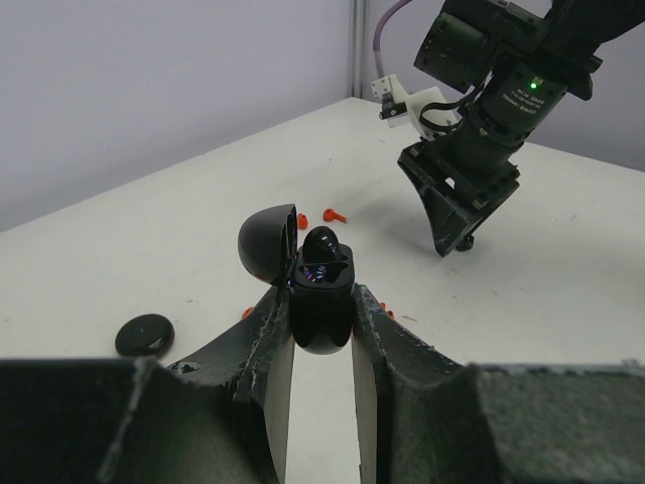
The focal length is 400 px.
What is the distance between the camera and point [97, 269], in cm? Round it. Return JSON.
Answer:
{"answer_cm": 44}
For my depth test, please say which of point [54, 295] and point [168, 37] is the farther object. Return JSON.
Answer:
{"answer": "point [168, 37]"}
If I'm looking through this camera, how far away is point [411, 43], in cm? Round it. Return JSON.
Answer:
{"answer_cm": 80}
